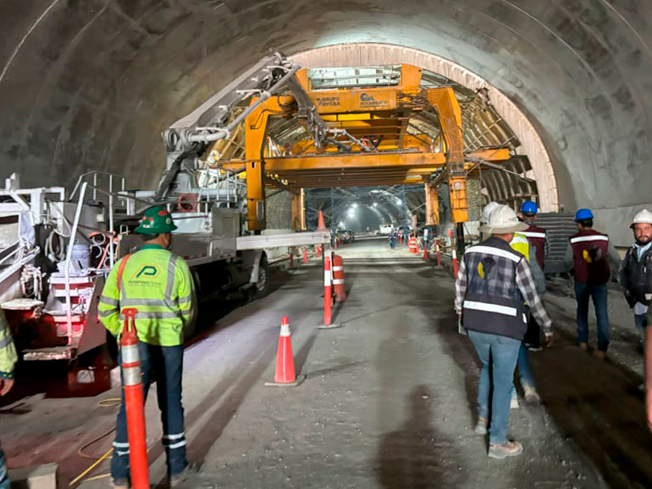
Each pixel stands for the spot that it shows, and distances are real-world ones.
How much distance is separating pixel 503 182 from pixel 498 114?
3.98m

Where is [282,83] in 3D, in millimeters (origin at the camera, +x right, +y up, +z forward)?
(-1058, 3954, 11554)

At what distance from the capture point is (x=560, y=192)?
13.7 m

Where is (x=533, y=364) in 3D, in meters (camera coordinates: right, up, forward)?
(2.44, -1.41, 5.42)

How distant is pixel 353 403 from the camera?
4.45 metres

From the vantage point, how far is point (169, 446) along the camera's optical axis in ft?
10.3

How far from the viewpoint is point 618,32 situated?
332 inches

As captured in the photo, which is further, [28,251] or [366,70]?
[366,70]

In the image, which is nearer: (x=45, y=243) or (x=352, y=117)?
(x=45, y=243)

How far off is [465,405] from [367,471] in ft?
4.88

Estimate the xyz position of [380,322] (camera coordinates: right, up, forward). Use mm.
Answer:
(937, -1342, 7981)

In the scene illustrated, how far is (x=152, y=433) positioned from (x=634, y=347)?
19.0 ft

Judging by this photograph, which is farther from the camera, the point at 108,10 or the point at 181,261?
the point at 108,10

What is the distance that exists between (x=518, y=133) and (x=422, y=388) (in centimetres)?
1240

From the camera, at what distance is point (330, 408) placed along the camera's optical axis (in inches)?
171

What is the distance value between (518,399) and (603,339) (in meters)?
1.92

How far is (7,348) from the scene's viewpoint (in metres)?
2.79

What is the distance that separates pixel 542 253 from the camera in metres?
6.22

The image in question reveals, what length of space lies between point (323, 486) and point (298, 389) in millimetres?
1887

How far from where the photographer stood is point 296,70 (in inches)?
465

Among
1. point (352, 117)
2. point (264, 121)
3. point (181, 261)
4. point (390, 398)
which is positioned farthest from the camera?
point (352, 117)

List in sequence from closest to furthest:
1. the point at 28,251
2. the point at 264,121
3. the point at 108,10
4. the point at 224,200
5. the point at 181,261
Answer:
the point at 181,261 → the point at 28,251 → the point at 108,10 → the point at 224,200 → the point at 264,121

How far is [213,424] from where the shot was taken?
13.6ft
